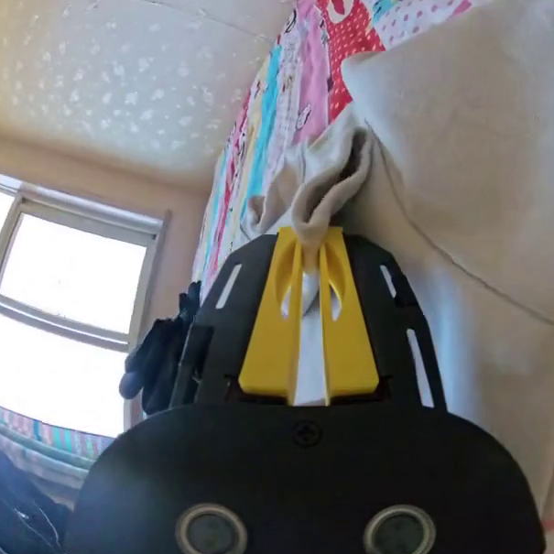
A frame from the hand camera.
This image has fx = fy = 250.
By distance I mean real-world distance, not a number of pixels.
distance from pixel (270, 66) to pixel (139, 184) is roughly 4.5 feet
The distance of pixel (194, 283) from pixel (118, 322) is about 3.2 feet.
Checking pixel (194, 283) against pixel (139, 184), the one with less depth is pixel (194, 283).
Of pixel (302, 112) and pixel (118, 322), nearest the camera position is pixel (302, 112).
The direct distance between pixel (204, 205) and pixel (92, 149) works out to 3.0 feet.
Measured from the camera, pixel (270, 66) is 2.2 feet away.
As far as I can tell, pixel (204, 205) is 5.8 feet from the camera.
